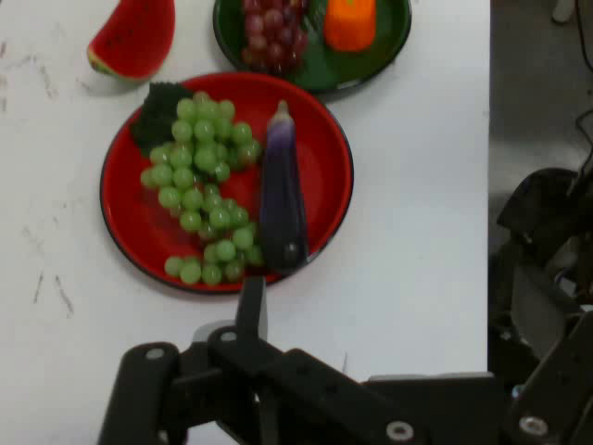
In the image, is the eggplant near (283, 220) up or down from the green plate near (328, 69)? Down.
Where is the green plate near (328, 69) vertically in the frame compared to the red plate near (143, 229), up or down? Up.
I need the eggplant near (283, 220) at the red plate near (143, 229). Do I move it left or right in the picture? Left.
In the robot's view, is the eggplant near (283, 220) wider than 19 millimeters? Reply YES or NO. YES.
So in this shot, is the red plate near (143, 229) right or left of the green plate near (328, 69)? Left.
